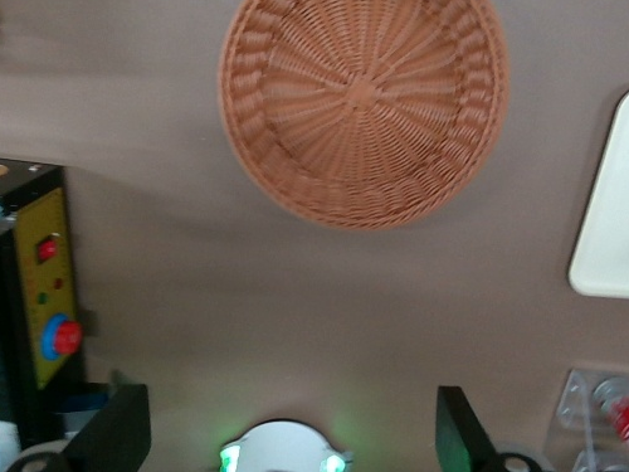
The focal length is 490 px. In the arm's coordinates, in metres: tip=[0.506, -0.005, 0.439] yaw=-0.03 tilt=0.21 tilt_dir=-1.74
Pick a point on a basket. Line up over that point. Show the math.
Basket: pixel (364, 69)
Where the gripper would land: (330, 144)
Error right in the picture ≈ 0.038 m
Error up in the picture ≈ 0.081 m
Picture right, in the arm's axes = (cos(yaw), sin(yaw)) = (cos(-0.03), sin(-0.03)) = (1.000, -0.030)
Picture up, in the arm's axes = (-sin(yaw), cos(yaw)) = (0.030, 1.000)
Move = error right × picture right + error up × picture up = 0.038 × (1.000, -0.030) + 0.081 × (0.030, 1.000) = (0.040, 0.080) m
Goal = tip + move = (0.506, -0.005) + (0.040, 0.080) = (0.546, 0.075) m
Length of the move = √(0.040² + 0.080²) = 0.089 m
Lined up already (within 0.02 m)? 0.089 ≥ 0.02, so no
